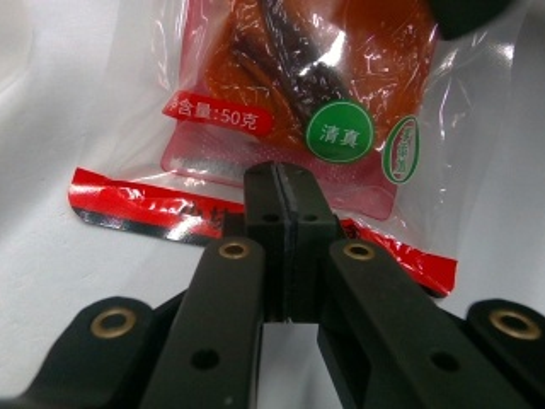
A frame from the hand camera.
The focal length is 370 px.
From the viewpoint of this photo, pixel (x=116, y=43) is 13.2 cm away.
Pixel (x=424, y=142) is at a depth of 13.5 cm.
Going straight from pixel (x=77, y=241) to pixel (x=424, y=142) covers 11.9 cm.
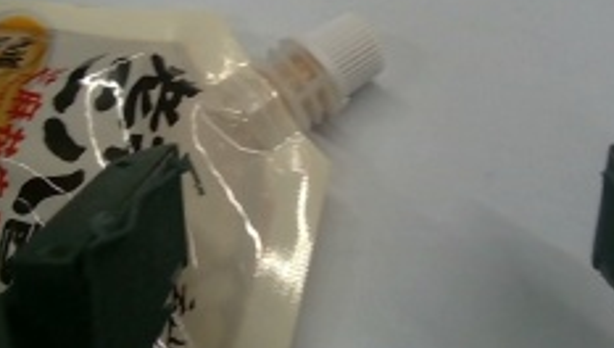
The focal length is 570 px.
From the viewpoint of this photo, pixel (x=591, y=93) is 13.6 cm away.
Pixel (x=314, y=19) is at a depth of 16.0 cm.
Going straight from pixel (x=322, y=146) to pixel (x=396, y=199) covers 2.3 cm.
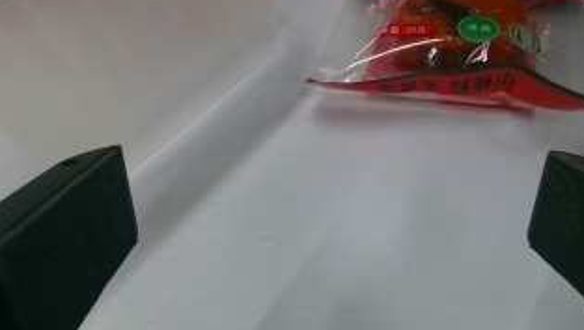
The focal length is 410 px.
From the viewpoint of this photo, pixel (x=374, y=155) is 17.1 cm away.
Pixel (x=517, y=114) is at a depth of 17.2 cm.
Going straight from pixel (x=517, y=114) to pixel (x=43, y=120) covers 18.7 cm.
